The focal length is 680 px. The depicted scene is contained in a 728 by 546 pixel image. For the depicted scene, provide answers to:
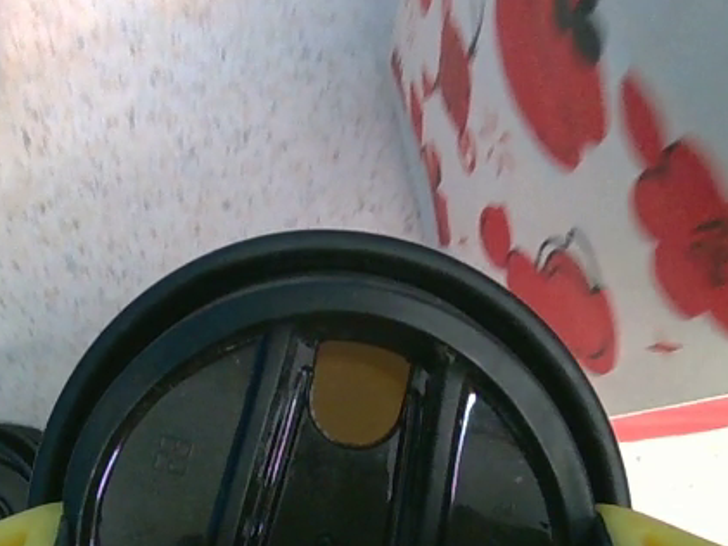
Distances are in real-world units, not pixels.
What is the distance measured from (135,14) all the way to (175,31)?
0.025 m

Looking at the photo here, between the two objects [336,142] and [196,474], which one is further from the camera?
[336,142]

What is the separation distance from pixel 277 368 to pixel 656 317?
10.2cm

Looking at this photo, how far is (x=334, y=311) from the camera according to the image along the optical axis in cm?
8.7

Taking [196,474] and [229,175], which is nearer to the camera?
[196,474]

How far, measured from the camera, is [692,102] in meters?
0.125

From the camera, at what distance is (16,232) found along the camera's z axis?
12.84 inches

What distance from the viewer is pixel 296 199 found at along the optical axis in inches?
13.62

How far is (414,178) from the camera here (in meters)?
0.349

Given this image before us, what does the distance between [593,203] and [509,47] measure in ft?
0.171

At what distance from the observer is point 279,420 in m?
0.087

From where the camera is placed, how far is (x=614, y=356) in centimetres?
17.6

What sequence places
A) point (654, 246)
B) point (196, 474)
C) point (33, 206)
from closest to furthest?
point (196, 474), point (654, 246), point (33, 206)

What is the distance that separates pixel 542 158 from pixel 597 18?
47 millimetres

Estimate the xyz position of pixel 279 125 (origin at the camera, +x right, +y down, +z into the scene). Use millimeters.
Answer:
(-45, -78, 357)

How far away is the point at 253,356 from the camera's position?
88 millimetres

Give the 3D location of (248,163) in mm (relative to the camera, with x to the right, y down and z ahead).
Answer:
(-60, -57, 349)

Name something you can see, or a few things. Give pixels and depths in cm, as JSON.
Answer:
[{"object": "bag", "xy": [670, 149], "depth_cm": 13.5}]
